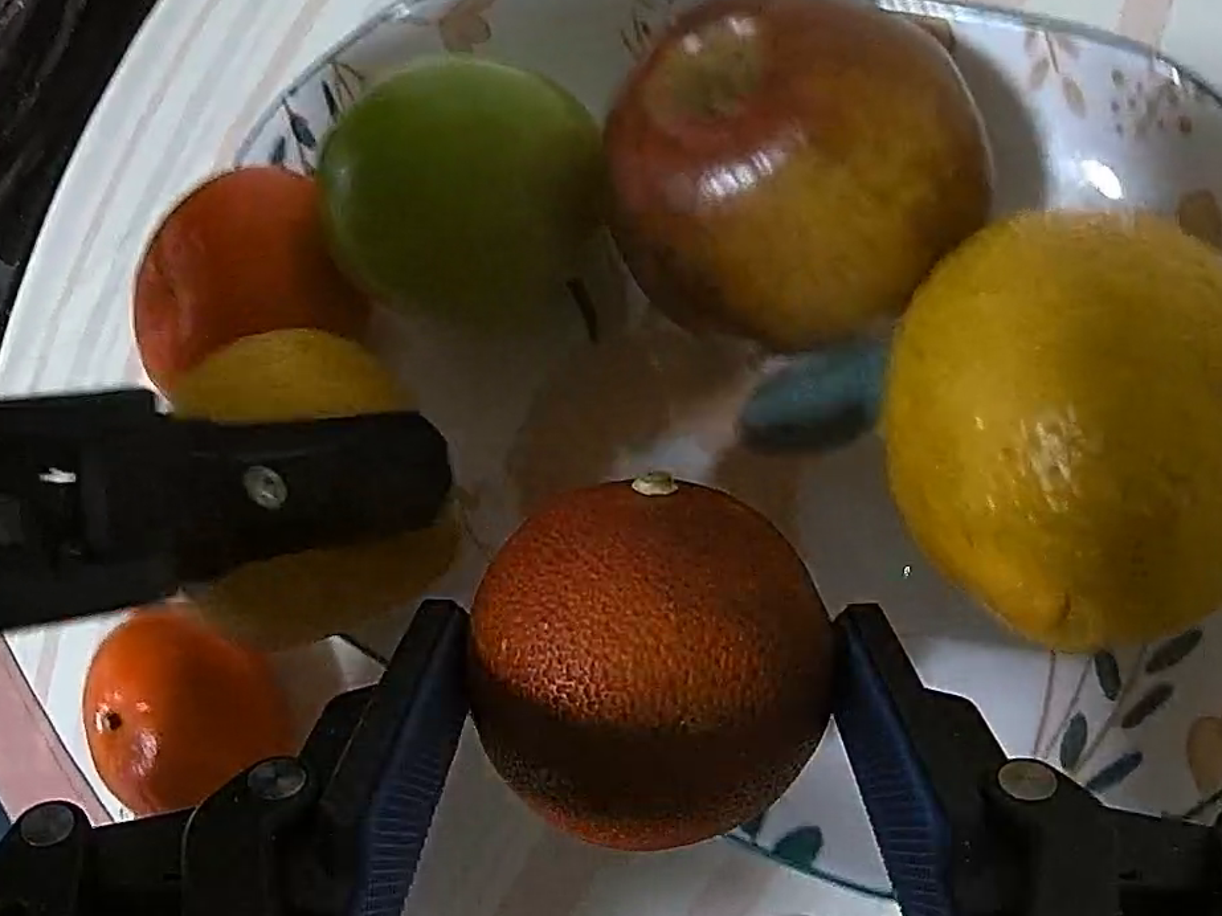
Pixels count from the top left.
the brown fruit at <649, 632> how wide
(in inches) About 1.8 inches.
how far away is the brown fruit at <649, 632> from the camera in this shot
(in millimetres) Depth: 94 millimetres.
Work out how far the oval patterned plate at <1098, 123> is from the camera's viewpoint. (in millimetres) Close to 130 millimetres.
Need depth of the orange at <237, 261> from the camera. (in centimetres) About 15.7 centimetres from the camera.
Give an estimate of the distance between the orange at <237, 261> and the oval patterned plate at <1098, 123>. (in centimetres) ~17.5 centimetres
